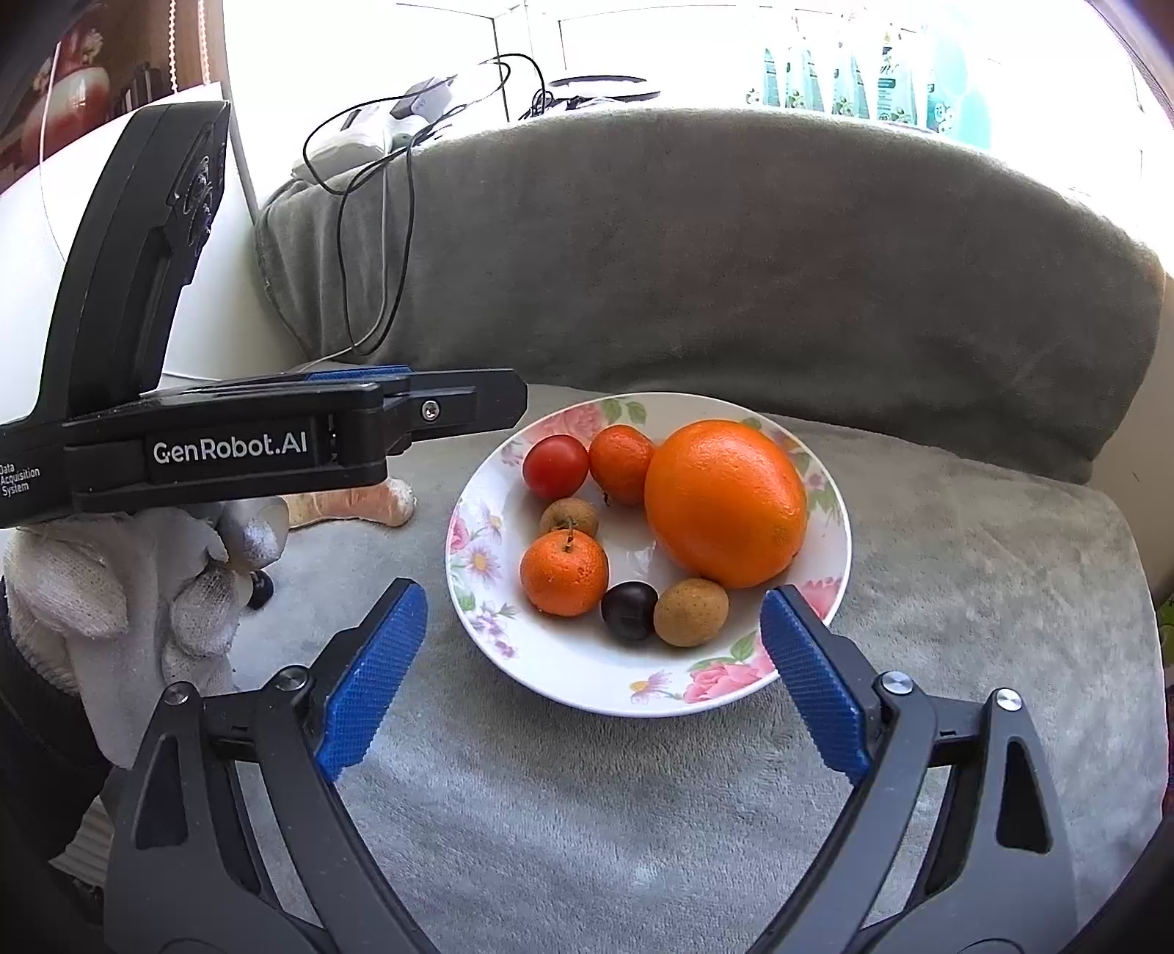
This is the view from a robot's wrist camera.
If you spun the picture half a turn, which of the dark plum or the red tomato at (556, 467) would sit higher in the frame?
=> the dark plum
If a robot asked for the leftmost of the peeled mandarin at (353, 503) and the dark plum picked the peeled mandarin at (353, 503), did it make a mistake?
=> no
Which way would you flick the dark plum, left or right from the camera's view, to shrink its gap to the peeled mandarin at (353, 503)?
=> left
